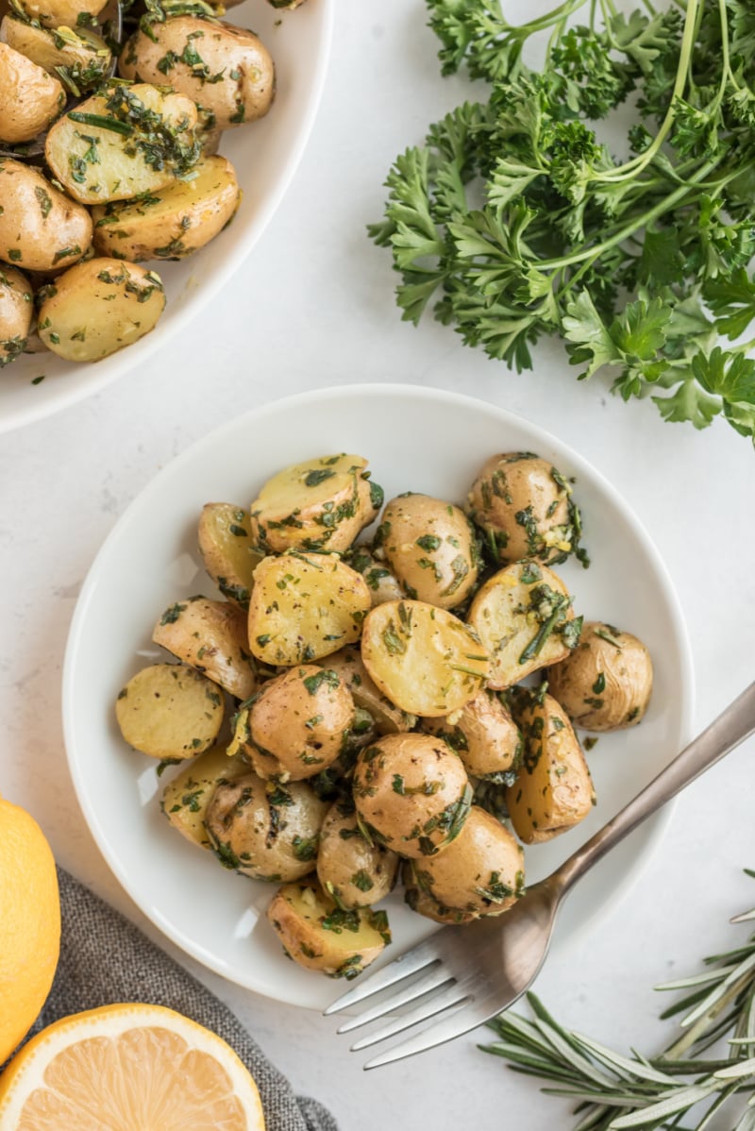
Please report the distance between the lens and the halved potato at (170, 215). Roughly is fine. Reply in plain English.

The photo places the halved potato at (170, 215) at a depth of 44 cm.

Estimate the distance from the camera to the pile of potatoes at (383, 697). Roughly is fine. Reply in plain English.

The depth at the pile of potatoes at (383, 697) is 47 cm.

Is the white round plate at (176, 570) nearer the camera than the herb-coated potato at (205, 66), or is it the reverse? Reply in plain English.

Checking the white round plate at (176, 570) against the herb-coated potato at (205, 66), the one with less depth is the herb-coated potato.

What depth does the camera see the baby potato at (547, 771) at? Roughly is fine. Reply in plain English.

The distance between the lens and the baby potato at (547, 771) is 47 cm.

Depth reading at pixel (538, 531)? Roughly is fine. Reply in plain English.

In camera coordinates, pixel (538, 531) has a depth of 49 cm.

Is pixel (99, 267) farther from the camera than pixel (669, 746)? Answer yes or no.

No

